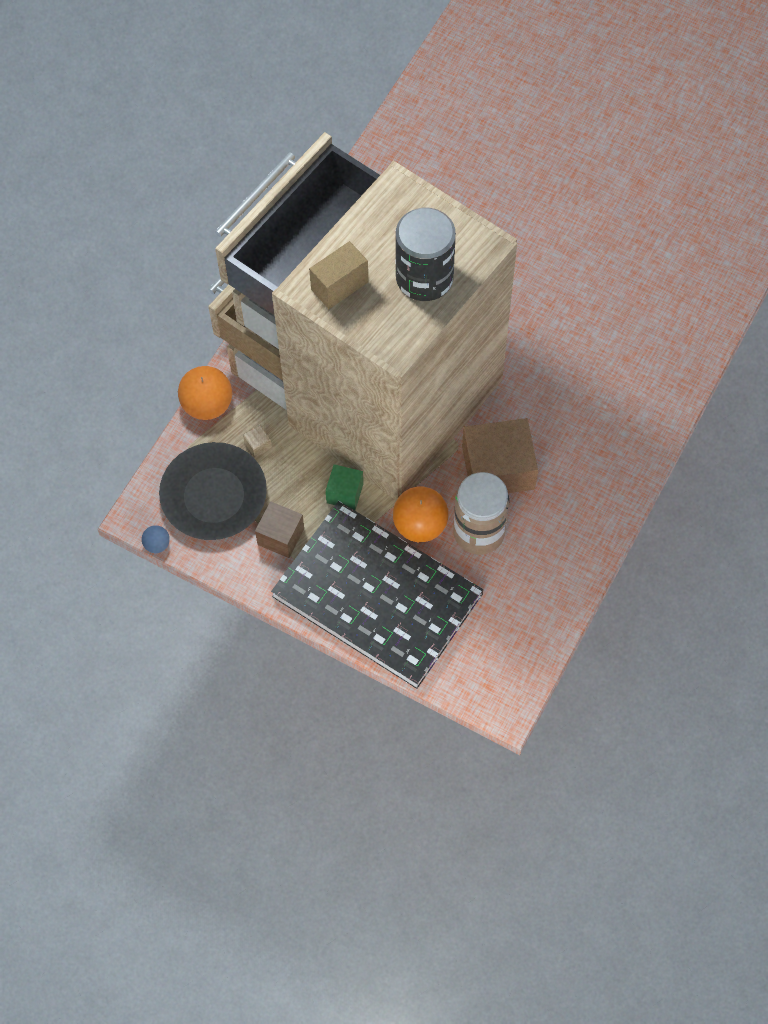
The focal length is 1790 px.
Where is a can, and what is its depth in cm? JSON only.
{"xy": [425, 254], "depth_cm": 217.8}
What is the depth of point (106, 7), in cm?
377.9
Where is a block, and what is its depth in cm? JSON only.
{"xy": [344, 486], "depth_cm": 254.1}
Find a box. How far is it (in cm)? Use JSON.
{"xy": [339, 275], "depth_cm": 223.2}
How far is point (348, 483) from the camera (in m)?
2.54
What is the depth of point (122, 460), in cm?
334.8
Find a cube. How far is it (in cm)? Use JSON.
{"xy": [279, 529], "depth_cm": 250.8}
